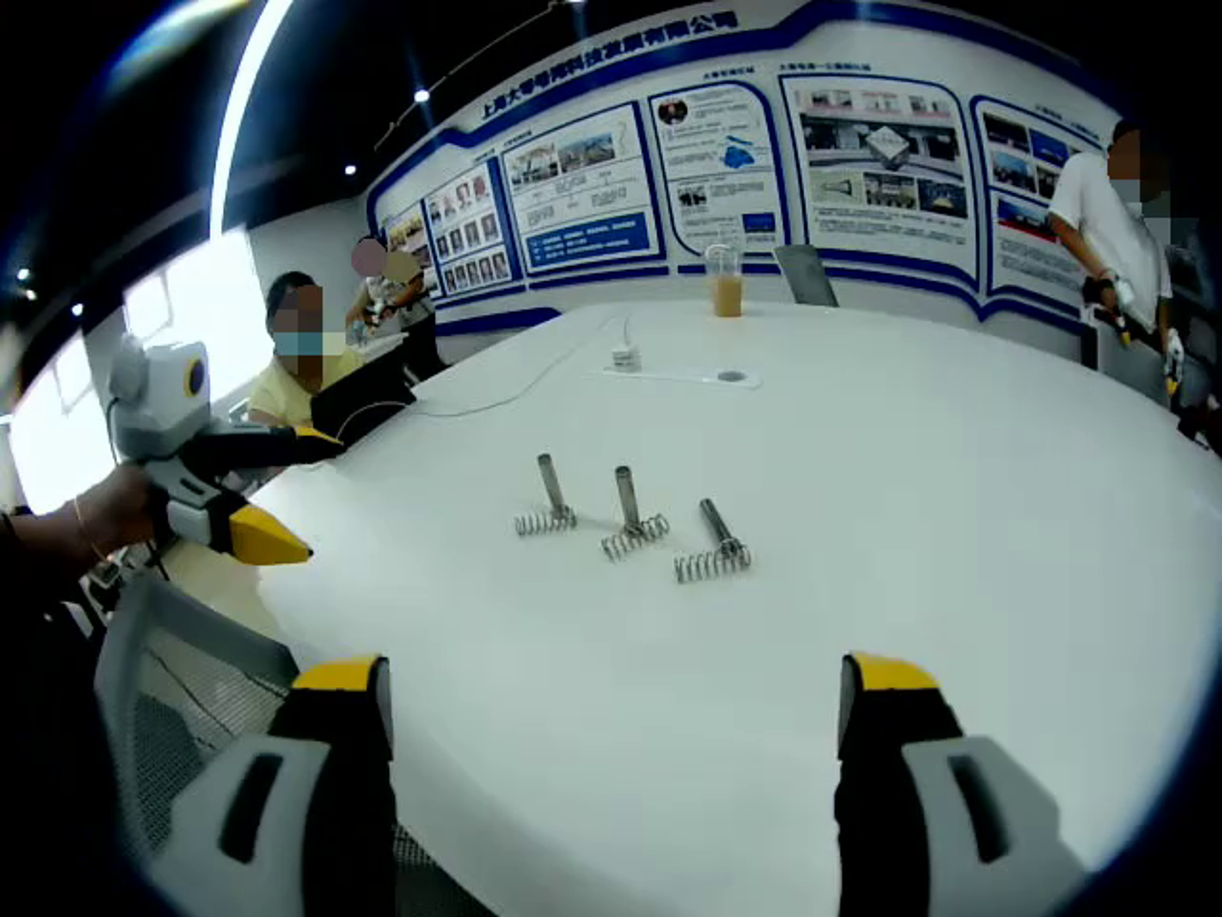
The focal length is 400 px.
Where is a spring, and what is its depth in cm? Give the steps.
Location: (655, 526)
Opposite edges: (606, 551), (666, 521)
Span in pixels = √((666 - 606)² + (551 - 521)²) = 67 px
Real span ≈ 5.2 cm
Distance from the camera = focal length · real span / span in pixels = 400 · 5.2 / 67 = 31.0 cm
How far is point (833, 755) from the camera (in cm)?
14.1
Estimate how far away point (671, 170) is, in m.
1.800
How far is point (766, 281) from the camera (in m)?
1.948
